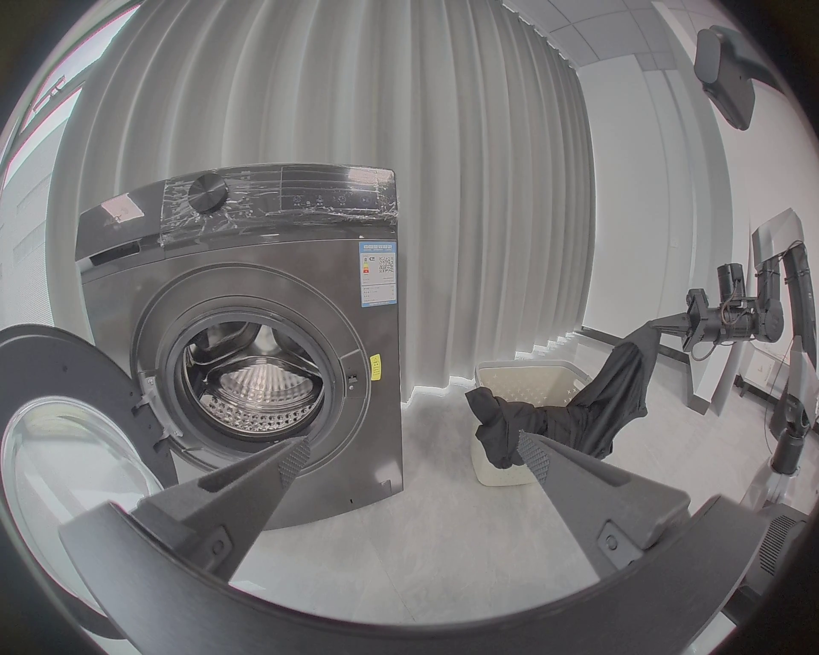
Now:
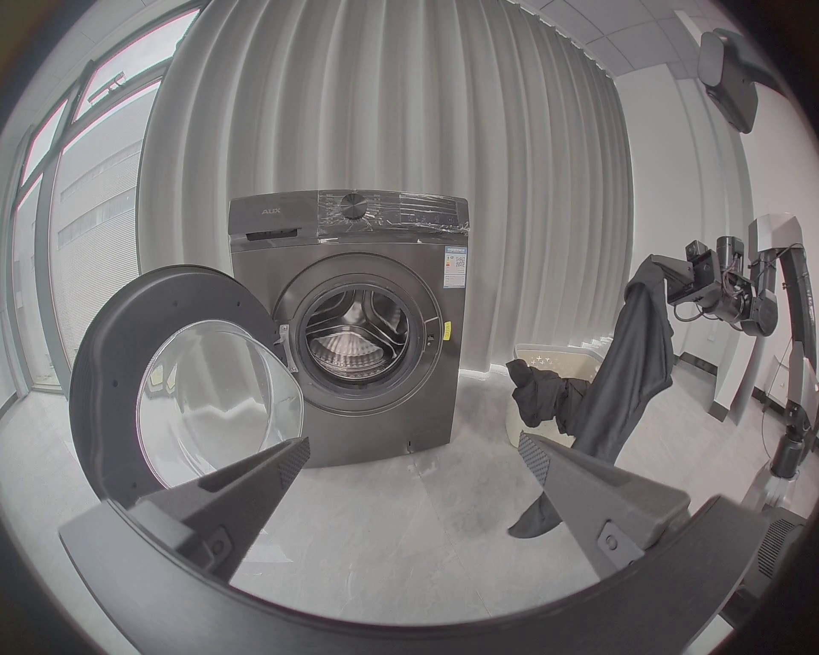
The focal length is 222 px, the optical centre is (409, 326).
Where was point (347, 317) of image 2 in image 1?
[260, 345]
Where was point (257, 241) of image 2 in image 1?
[102, 265]
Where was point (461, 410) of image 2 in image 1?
[417, 440]
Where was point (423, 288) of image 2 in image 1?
[332, 310]
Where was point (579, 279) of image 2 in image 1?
[543, 276]
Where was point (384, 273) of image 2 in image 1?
[265, 292]
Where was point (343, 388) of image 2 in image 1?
[249, 447]
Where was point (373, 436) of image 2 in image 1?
[301, 500]
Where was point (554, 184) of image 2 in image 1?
[513, 171]
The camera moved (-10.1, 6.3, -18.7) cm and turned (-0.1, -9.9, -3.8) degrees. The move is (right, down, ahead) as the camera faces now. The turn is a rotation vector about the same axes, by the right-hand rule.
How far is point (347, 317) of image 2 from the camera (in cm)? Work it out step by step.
In image 1: (260, 345)
Lens distortion: too large to triangulate
Estimated depth ≈ 81.9 cm
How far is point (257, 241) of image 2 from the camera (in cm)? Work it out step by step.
In image 1: (102, 265)
Lens distortion: too large to triangulate
Estimated depth ≈ 41.2 cm
